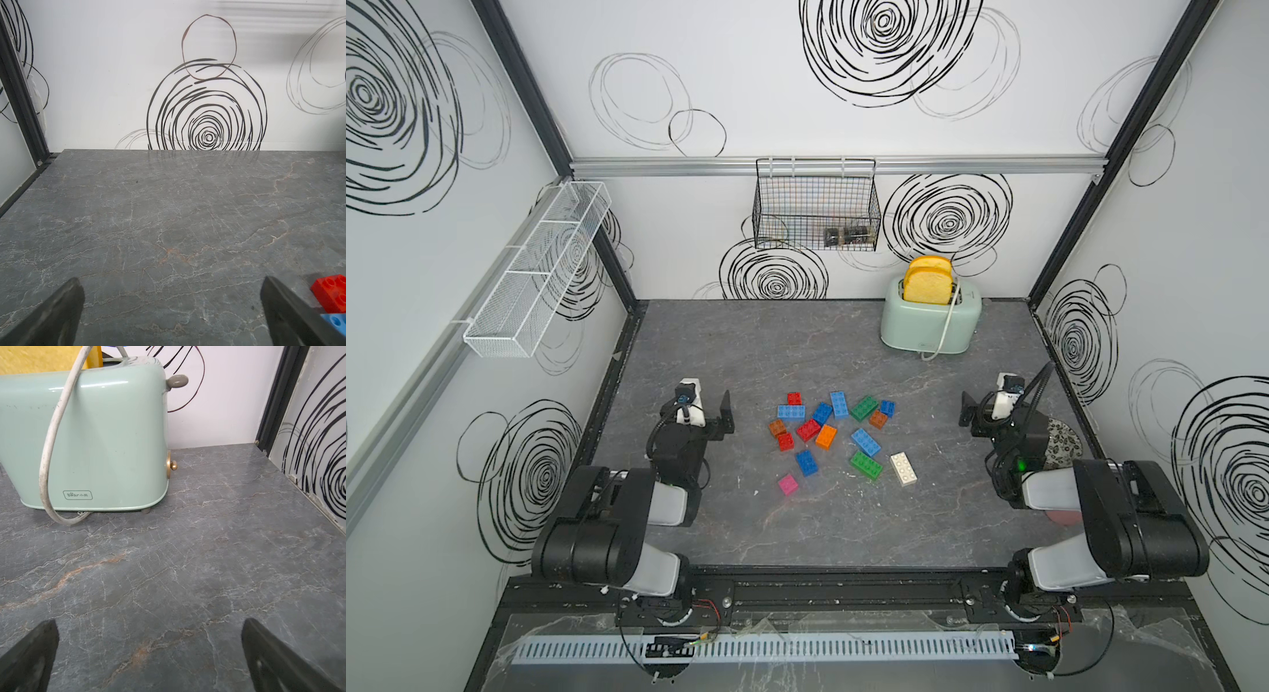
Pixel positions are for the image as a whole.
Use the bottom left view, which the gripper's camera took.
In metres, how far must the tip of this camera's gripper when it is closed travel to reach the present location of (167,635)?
0.098

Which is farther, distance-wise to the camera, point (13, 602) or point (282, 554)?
point (282, 554)

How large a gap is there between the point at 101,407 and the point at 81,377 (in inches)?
1.18

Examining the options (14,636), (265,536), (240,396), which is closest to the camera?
(14,636)

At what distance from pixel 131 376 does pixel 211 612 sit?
8.82 inches

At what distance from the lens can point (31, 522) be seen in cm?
26.8

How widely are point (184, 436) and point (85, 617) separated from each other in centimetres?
40.4

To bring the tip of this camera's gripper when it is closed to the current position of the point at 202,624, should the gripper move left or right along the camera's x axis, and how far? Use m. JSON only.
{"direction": "right", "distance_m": 0.038}

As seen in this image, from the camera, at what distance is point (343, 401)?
32.7 centimetres

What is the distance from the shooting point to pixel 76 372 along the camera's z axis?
0.557 feet

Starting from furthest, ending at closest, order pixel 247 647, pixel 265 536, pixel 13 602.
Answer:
pixel 265 536, pixel 13 602, pixel 247 647

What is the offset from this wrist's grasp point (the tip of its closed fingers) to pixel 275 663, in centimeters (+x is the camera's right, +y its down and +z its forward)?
(4.9, -0.1, -1.8)

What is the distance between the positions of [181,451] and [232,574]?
295 millimetres

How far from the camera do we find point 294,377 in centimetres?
39.7

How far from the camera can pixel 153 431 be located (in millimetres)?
213

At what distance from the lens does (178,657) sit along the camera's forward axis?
0.167 meters

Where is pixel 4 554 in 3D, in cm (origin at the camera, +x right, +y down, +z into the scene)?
(-22.0, 4.4, 22.7)

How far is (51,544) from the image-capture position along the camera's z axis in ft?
0.793

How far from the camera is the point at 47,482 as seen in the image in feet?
0.520

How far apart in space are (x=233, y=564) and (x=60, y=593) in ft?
0.650

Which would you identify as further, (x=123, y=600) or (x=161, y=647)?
(x=123, y=600)

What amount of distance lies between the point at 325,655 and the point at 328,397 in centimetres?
35.8

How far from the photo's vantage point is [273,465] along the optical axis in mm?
399

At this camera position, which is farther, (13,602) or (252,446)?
(252,446)

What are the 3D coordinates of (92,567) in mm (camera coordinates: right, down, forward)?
(-98, 54, 222)

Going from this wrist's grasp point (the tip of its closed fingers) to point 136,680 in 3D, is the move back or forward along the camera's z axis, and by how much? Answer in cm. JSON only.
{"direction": "forward", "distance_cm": 5.9}

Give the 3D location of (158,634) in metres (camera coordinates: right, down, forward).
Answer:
(-0.014, 0.099, 0.179)
